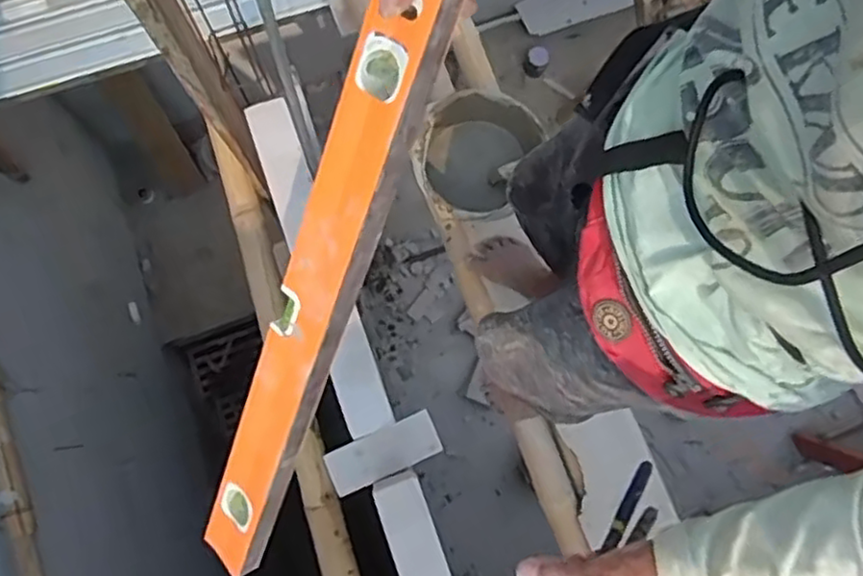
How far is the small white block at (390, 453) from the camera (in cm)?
120.7
